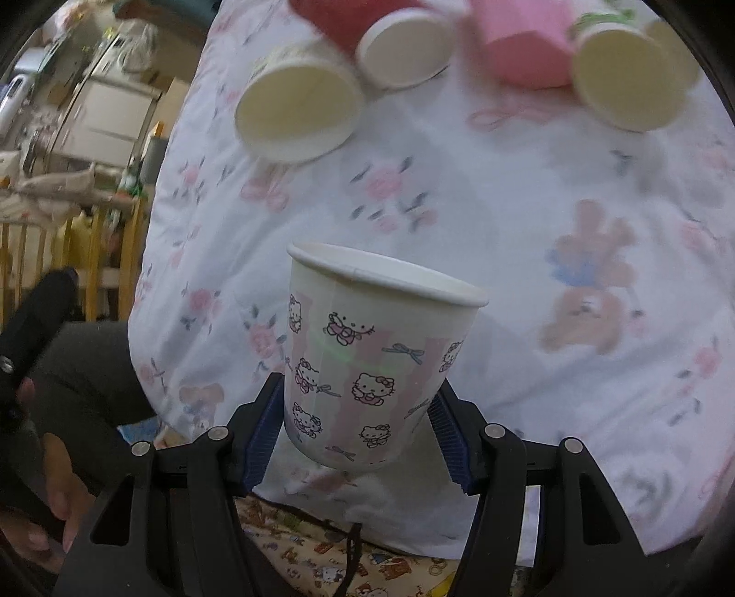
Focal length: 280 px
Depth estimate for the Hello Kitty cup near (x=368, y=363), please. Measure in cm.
7 cm
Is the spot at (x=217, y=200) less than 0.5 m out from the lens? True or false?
true
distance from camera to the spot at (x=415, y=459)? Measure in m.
0.12 m
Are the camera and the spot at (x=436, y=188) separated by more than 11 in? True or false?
false
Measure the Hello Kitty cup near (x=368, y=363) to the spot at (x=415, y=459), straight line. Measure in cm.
8 cm
